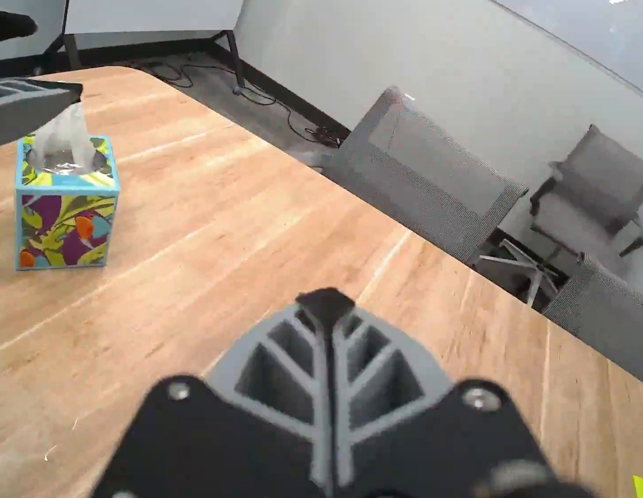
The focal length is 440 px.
Query: camera to the cube box at (65, 219) distance pls
Report lengths in metres. Number only.
Result: 0.474
Query: How much distance lies between the cube box at (65, 219) and the white tissue at (65, 135), point to point in metres? Number only.
Result: 0.095
Query: Which of point (549, 335) and the white tissue at (65, 135) is at the front, depth-wise?
Result: white tissue at (65, 135)
Query: Measure how far point (549, 335) and point (176, 192) are from each other. Report lengths in metres. Number only.
Result: 0.777
Query: how far is point (125, 319) from point (254, 60) in real life
Report lengths in metres. Number only.
Result: 2.656
Query: In three-dimensional space, how far apart are point (319, 59) and point (628, 23) in metres? Number only.
Result: 1.719
Query: Looking at this photo, is point (176, 192) farther from the camera than point (603, 262)?
Result: Nope
